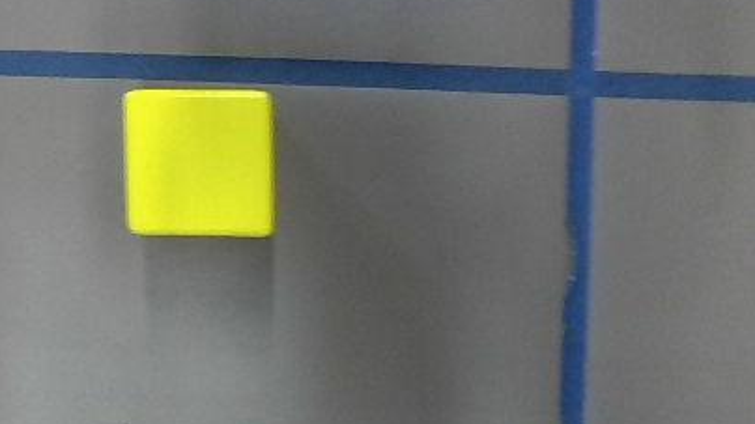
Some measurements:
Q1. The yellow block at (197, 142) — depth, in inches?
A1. The depth is 12 inches.

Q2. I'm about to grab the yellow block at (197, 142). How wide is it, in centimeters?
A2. 5 centimeters

